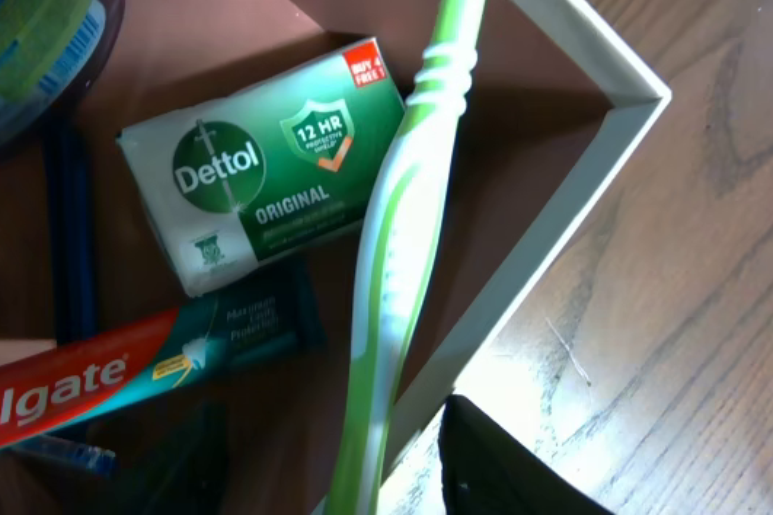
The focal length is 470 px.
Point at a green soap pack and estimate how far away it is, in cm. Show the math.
Position in the image: (255, 163)
Opposite edges: (246, 90), (309, 242)
Size in pixels = √((309 - 246)² + (242 - 90)²) = 165 px
Physical size ≈ 5.0 cm
Depth = focal length · physical size / size in pixels = 470 · 5.0 / 165 = 14.2 cm
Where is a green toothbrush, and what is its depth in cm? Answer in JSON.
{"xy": [408, 200], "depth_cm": 8.7}
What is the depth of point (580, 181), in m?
0.10
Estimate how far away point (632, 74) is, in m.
0.09
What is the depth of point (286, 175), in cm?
14.4
